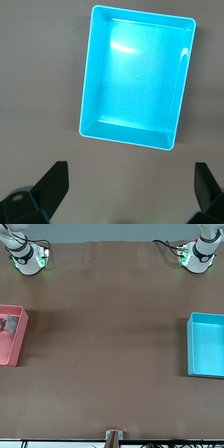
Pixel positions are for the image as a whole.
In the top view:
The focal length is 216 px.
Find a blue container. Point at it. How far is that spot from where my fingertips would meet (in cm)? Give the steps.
Where the fingertips would meet: at (131, 174), depth ≈ 16.4 cm
Blue container: at (136, 77), depth ≈ 61.1 cm
Forward = object depth − fingertip depth = 61.1 − 16.4 = 44.7 cm
Right of the fingertips ≈ -1.3 cm
Down from the fingertips ≈ -10.8 cm
Distance = √(forward² + right² + down²) = √(44.7² + (-1.3)² + (-10.8)²) = 46.0 cm
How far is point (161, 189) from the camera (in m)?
0.661
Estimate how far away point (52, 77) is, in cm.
62.2
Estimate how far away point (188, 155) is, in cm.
64.0
